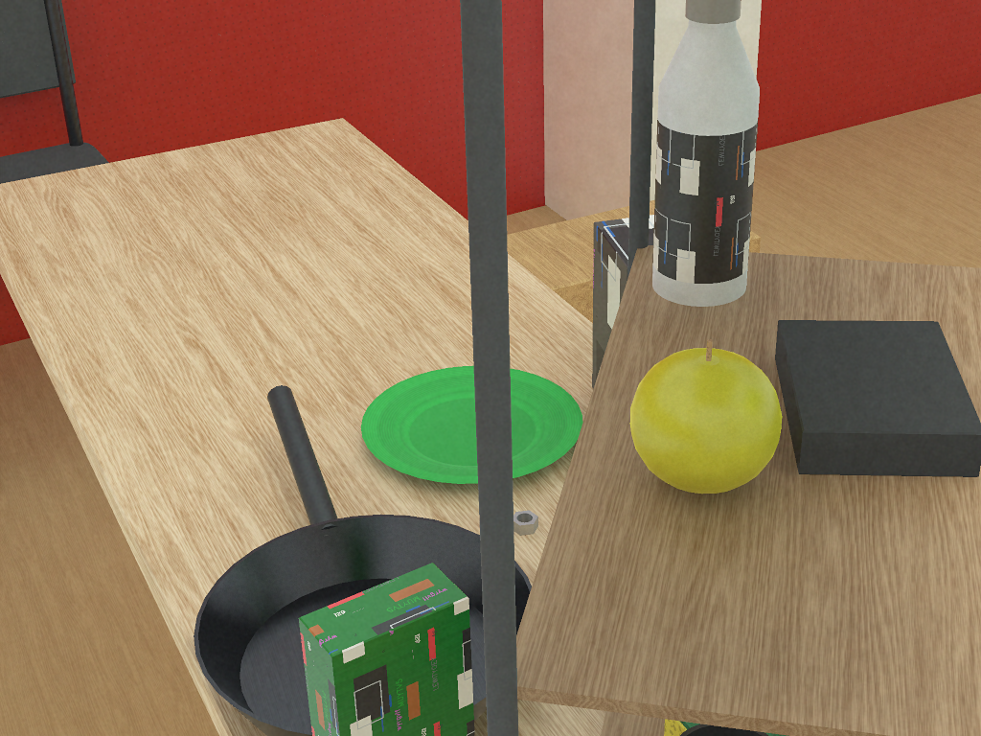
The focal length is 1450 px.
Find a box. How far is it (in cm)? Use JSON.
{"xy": [876, 400], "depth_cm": 71.2}
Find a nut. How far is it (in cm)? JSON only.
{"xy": [525, 522], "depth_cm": 116.7}
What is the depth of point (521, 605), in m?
1.04
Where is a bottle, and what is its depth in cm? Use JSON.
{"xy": [705, 161], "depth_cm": 81.1}
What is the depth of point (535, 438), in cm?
128.5
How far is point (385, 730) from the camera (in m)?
0.83
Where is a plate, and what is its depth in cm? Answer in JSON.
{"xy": [443, 425], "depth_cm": 130.9}
